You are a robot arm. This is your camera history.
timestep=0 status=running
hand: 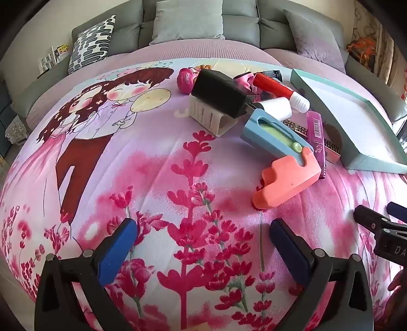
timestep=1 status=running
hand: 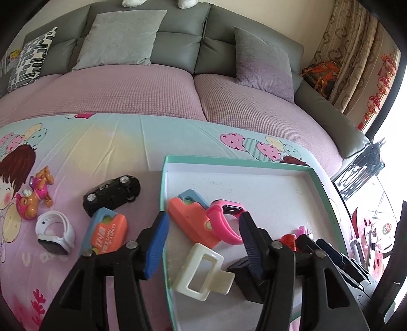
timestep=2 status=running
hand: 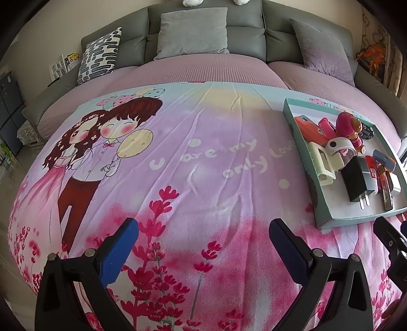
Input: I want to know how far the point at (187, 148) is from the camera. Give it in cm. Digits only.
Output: 21.5
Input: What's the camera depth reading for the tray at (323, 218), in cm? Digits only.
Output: 12.0
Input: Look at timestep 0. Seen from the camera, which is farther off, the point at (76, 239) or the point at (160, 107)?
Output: point at (160, 107)
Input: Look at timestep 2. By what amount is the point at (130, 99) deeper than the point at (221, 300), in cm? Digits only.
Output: 22.7
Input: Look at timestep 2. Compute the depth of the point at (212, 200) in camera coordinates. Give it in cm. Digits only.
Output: 16.5
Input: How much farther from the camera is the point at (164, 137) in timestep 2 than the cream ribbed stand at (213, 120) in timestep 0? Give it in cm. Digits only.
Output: 8.8
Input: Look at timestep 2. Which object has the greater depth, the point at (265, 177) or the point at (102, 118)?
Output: point at (102, 118)
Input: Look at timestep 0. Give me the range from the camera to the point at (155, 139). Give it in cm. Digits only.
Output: 15.5
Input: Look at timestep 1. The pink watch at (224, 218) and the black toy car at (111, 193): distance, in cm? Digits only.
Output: 12.3
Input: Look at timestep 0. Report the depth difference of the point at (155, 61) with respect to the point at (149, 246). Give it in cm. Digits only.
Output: 24.7
